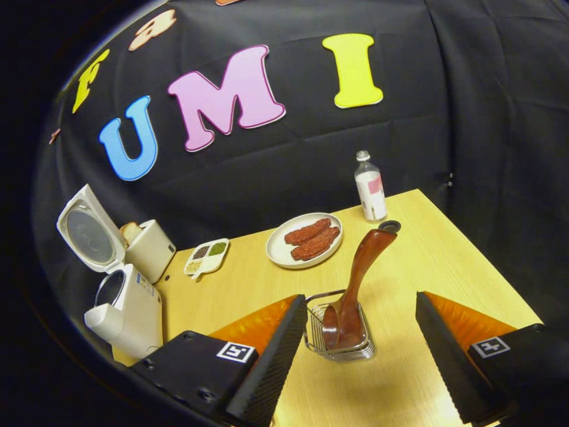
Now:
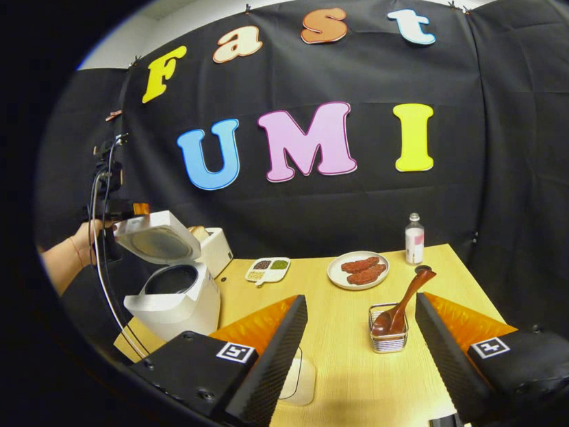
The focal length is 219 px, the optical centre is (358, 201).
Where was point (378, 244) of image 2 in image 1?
[329, 201]
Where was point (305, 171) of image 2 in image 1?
[226, 130]
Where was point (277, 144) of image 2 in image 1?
[190, 108]
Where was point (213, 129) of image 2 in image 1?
[128, 112]
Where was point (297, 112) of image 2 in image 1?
[208, 69]
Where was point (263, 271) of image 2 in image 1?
[201, 260]
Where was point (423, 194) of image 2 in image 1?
[376, 133]
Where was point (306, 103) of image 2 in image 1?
[217, 56]
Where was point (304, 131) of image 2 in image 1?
[217, 86]
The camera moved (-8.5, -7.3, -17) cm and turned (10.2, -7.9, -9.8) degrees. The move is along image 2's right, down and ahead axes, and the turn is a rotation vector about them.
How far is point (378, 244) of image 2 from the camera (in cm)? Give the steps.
In image 1: (329, 201)
Lens distortion: too large to triangulate
Depth by eye ~ 90.6 cm
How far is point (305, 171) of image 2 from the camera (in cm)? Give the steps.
In image 1: (226, 130)
Lens distortion: too large to triangulate
Depth by eye ~ 80.1 cm
